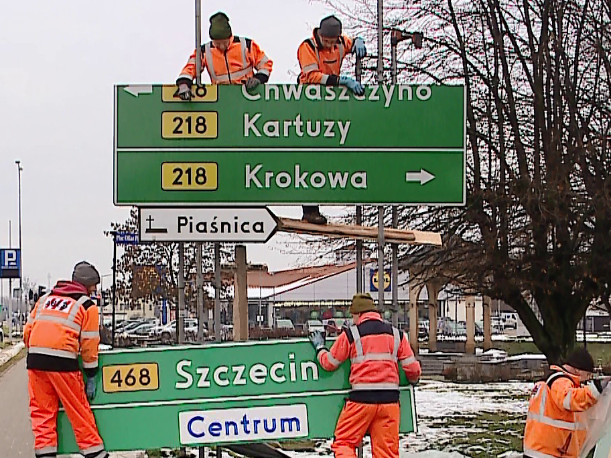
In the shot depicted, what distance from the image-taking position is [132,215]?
1484 inches

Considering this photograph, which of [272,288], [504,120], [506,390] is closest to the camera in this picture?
[504,120]

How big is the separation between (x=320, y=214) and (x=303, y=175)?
813 mm

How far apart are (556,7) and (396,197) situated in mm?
8093

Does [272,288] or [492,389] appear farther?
[272,288]

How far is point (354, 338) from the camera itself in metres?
8.37

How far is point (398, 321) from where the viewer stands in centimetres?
1048

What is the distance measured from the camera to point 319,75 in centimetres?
1035

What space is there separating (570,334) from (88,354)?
11.7 meters

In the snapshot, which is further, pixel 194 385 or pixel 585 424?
pixel 194 385

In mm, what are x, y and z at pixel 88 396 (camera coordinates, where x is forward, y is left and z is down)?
(8378, 1832, 1418)

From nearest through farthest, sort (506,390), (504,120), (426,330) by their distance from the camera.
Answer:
(504,120), (506,390), (426,330)

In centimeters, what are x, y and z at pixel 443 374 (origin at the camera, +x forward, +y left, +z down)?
(3058, -408, 435)

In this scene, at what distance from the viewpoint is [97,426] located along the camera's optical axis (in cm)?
847

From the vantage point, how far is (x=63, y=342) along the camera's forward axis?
26.7 ft

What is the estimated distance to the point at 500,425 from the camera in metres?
17.6

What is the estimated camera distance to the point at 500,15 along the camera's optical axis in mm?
17525

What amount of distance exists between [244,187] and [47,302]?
255 cm

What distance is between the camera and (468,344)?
50.0 meters

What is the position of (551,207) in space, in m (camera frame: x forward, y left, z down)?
(15.82, -3.68, -0.30)

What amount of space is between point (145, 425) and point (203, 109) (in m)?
3.22

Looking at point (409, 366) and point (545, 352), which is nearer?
point (409, 366)

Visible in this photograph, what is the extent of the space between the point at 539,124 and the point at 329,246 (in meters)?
4.32
